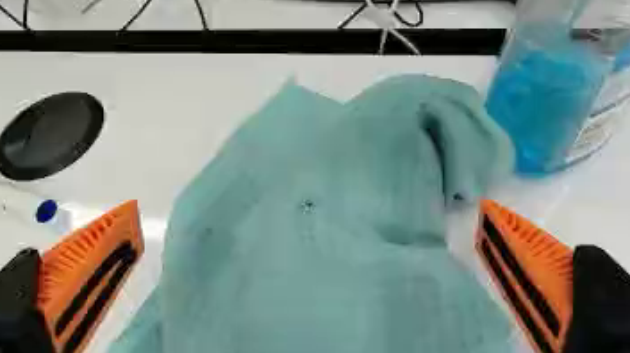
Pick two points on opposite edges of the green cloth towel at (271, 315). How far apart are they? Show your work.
Physical size: about 18.8 cm
Edge pixels: (126, 330), (488, 294)
Apparent size = sqrt((488 - 126)^2 + (330 - 294)^2) = 364 px
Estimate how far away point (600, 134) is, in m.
0.239
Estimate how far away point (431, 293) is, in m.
0.197
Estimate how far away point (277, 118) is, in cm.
30.2
